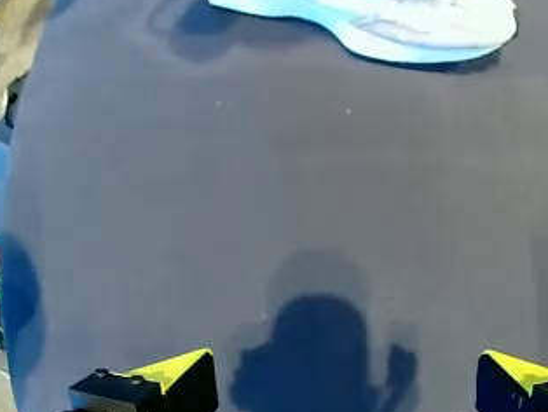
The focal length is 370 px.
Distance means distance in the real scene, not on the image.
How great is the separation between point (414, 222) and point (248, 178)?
130 mm

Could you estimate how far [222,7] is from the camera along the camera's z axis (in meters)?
0.325

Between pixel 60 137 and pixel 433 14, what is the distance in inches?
14.04

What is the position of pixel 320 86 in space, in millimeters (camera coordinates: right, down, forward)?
(36, -99, 292)

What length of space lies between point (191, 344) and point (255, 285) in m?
0.069

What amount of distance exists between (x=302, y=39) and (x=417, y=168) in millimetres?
154

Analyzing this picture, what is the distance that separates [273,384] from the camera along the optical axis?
247 mm

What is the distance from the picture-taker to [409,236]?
256mm

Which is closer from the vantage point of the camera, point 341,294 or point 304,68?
point 341,294

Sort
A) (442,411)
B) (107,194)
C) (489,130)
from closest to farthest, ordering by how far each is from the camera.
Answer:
(442,411), (489,130), (107,194)

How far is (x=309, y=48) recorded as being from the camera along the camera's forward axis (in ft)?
0.989

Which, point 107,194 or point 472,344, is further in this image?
point 107,194

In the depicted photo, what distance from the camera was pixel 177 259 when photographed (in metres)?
0.276

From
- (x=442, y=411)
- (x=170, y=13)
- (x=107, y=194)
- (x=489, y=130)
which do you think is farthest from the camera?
(x=170, y=13)

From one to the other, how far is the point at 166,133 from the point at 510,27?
0.312m

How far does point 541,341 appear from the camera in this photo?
8.73 inches

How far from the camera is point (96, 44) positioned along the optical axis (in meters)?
0.340

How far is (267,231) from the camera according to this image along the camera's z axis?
0.890 feet

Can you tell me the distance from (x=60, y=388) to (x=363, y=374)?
27.2 centimetres

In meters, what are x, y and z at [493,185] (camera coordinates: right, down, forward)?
(0.173, -0.018, 0.255)

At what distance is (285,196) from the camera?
27.5cm

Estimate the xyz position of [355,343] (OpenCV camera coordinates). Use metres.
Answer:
(0.056, 0.098, 0.246)

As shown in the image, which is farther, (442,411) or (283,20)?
(283,20)
